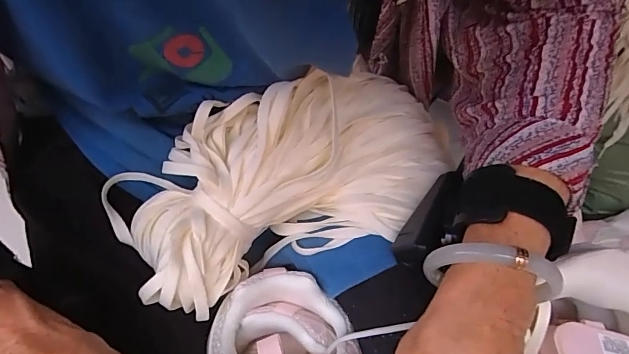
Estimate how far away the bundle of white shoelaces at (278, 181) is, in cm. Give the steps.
Edge pixels: (119, 241), (425, 110)
Real span ≈ 24.1 cm
Apparent span = √((425 - 119)² + (241 - 110)²) = 333 px
Focal length ≈ 420 px
Depth = focal length · real span / apparent span = 420 · 24.1 / 333 = 30.4 cm
